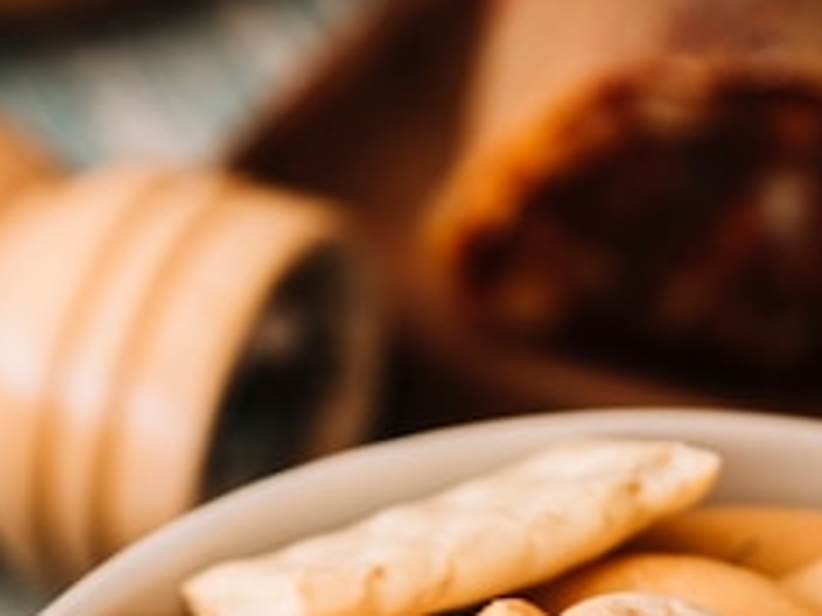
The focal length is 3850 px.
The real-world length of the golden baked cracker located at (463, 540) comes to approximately 5.4 cm.
